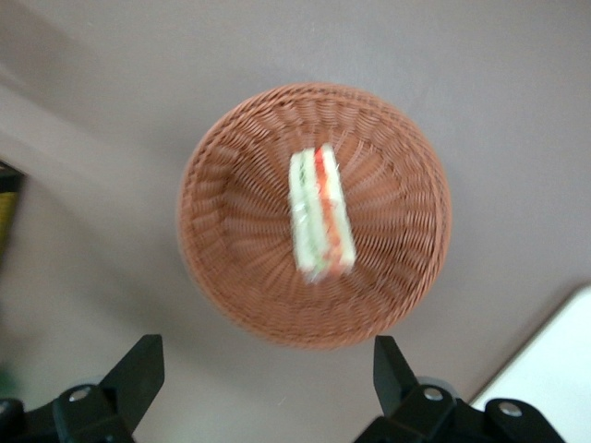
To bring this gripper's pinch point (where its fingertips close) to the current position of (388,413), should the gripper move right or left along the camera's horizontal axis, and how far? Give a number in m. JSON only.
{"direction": "right", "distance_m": 0.045}

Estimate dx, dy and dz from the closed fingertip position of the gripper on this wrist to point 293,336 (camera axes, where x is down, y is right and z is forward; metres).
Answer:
(0.078, 0.006, 0.260)

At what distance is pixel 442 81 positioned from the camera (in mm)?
386

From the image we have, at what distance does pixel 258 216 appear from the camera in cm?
43.1

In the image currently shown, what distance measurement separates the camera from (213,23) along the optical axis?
1.296 ft

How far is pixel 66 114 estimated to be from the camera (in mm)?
438

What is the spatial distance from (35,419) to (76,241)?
0.443 m

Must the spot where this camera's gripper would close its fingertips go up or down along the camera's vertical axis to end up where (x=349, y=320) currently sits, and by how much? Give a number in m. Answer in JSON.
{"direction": "down", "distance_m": 0.060}

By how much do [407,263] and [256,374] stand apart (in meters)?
0.264

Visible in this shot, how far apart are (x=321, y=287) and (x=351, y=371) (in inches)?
5.29

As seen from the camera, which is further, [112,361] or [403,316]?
[112,361]

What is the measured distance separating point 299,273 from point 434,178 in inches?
7.53

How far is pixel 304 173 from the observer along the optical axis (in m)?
0.373

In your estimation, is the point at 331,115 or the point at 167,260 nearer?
the point at 331,115

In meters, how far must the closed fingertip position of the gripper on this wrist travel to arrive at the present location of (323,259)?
0.152

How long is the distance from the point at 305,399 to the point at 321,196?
1.034ft

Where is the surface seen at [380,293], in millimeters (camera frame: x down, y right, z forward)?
(80, 98, 423)

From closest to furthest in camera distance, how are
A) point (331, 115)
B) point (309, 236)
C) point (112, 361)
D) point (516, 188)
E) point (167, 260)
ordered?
point (309, 236)
point (331, 115)
point (516, 188)
point (167, 260)
point (112, 361)

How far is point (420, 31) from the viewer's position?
14.80 inches

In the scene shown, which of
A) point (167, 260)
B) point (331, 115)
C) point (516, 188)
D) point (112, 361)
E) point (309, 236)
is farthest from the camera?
point (112, 361)

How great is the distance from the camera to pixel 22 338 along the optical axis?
0.529 meters

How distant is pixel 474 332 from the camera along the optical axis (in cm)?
45.3

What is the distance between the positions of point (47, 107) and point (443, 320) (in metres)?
0.561

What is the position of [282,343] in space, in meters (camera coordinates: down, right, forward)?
(0.138, -0.019, 0.420)

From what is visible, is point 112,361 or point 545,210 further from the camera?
point 112,361

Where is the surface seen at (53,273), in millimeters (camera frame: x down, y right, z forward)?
(66, -342, 496)

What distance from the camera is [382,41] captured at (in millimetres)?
382
